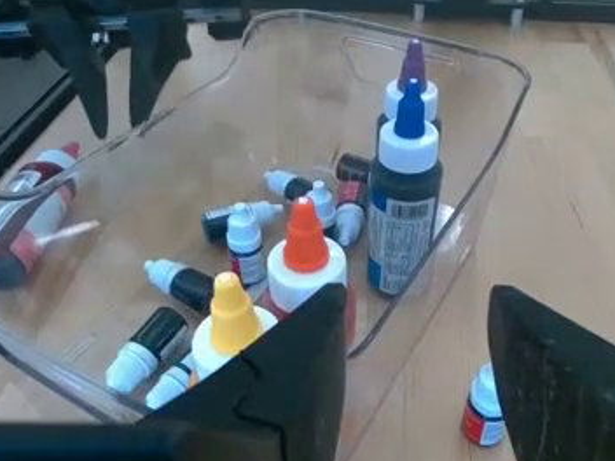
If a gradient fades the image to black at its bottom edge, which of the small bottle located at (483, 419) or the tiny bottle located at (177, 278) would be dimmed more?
the small bottle

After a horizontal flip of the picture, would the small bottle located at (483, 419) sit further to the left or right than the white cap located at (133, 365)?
left

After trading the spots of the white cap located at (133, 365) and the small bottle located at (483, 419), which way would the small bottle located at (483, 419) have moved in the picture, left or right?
left

